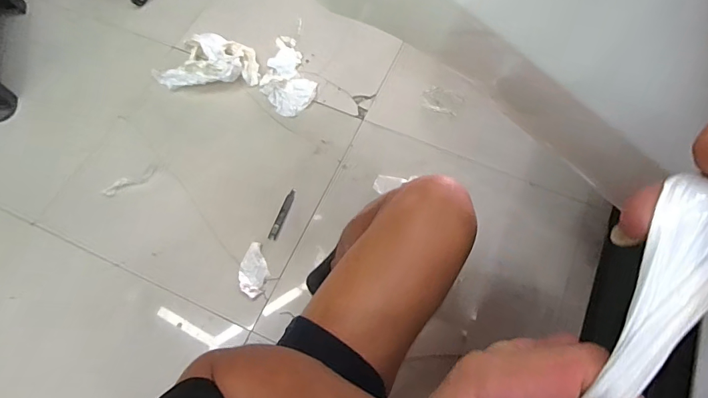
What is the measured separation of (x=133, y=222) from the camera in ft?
3.504

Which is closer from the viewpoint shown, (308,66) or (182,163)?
(182,163)

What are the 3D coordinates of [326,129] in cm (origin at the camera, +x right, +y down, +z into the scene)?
(-7.5, -18.7, 117.1)

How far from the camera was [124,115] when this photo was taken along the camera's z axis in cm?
120.2

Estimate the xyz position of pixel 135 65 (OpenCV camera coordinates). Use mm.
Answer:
(-623, -383, 1236)

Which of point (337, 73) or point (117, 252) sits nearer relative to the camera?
point (117, 252)

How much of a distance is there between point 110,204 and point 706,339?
3.858ft

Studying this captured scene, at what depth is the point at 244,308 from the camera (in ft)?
3.163

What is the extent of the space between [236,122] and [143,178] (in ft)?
0.909

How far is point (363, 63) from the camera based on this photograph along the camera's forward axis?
124.8 cm

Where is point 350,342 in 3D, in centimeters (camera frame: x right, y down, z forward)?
(-0.3, 15.5, 46.5)

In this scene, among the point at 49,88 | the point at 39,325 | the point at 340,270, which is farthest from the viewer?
the point at 49,88

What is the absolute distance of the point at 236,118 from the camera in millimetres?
1186

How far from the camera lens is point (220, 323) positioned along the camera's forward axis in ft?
3.174

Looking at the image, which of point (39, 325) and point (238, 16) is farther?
point (238, 16)

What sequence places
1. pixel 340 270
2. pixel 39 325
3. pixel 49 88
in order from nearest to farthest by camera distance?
pixel 340 270, pixel 39 325, pixel 49 88

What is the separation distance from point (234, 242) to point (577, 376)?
956 millimetres

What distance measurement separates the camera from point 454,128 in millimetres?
1127

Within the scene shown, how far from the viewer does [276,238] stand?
40.70 inches

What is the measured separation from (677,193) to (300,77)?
1.162 metres

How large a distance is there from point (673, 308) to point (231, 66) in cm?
119.4

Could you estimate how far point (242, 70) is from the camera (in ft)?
3.921

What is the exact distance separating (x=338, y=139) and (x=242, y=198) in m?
0.295
